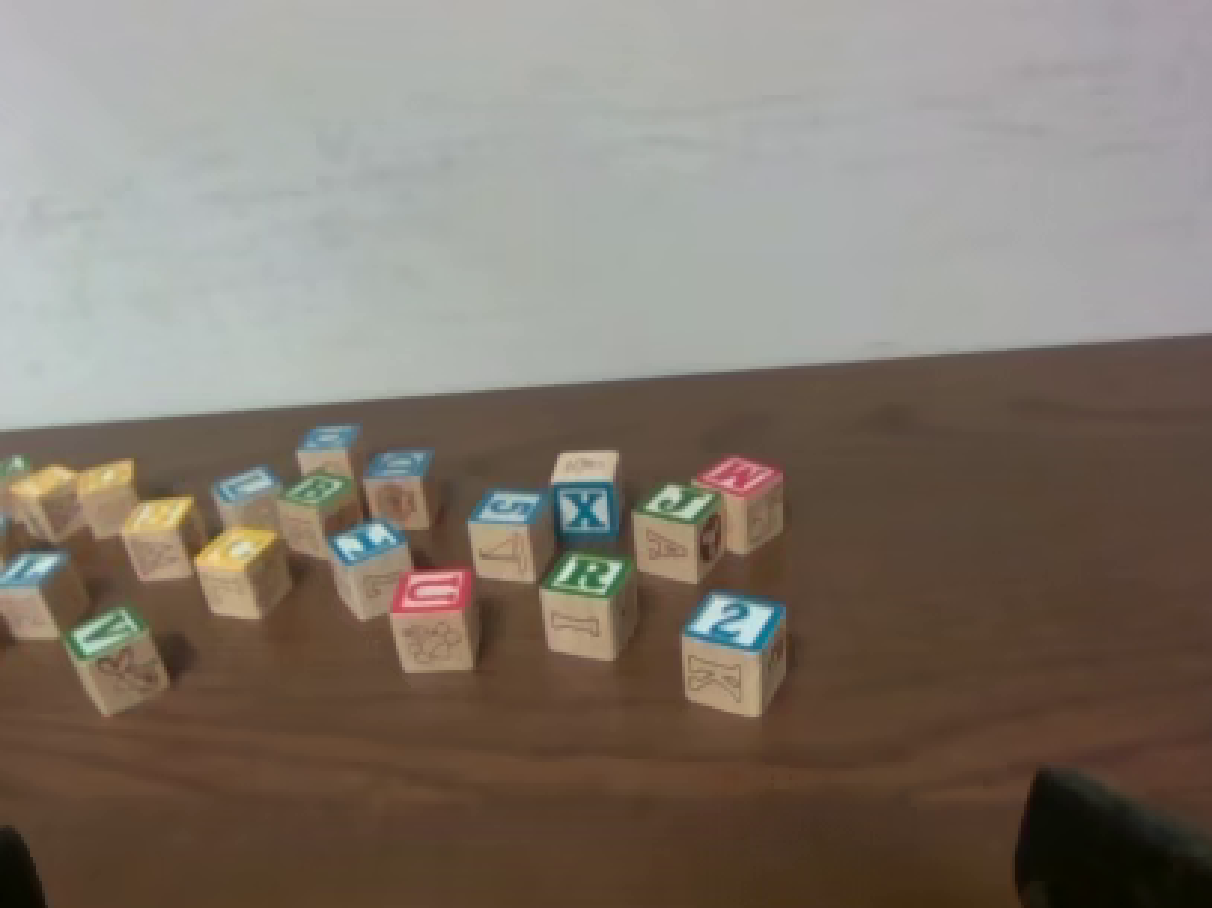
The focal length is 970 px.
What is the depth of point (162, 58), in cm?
55.6
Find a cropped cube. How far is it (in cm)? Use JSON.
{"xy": [740, 477], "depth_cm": 42.9}
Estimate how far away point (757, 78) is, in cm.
51.4
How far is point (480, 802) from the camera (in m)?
0.33
